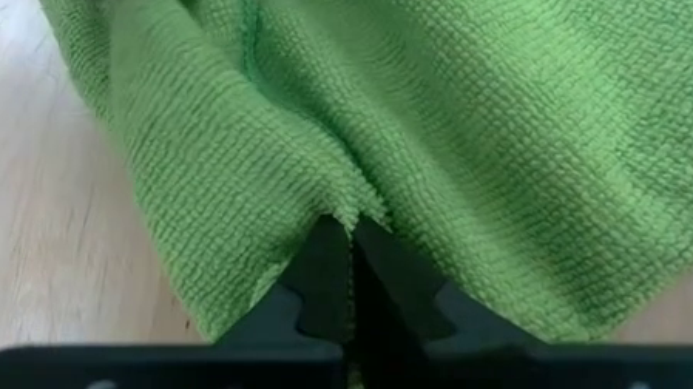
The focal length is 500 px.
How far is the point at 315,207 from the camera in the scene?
0.110m

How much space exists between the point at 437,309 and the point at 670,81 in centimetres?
9.4

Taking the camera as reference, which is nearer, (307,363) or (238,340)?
(307,363)

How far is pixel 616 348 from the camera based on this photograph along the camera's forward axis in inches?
1.49

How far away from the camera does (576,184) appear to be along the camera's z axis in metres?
0.112

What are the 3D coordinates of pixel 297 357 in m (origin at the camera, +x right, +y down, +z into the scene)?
(-0.004, 0.011, 0.035)

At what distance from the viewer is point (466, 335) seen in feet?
0.200

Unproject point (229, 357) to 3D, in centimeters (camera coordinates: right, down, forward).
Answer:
(-0.8, 1.1, 3.5)

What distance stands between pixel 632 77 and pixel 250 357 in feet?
0.403

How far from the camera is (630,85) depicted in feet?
0.405

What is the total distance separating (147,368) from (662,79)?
5.14 inches

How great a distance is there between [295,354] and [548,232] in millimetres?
93

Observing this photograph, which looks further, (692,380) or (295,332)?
(295,332)

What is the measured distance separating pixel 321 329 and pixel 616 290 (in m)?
0.077

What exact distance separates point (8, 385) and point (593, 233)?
0.354 ft

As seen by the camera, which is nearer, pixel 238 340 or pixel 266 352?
pixel 266 352

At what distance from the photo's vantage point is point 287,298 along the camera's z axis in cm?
6.9

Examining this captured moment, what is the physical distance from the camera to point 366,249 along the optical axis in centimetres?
9.0

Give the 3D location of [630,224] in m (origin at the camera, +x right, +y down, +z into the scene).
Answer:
(0.059, 0.006, 0.110)

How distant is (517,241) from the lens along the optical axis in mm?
117

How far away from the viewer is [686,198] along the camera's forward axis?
115mm
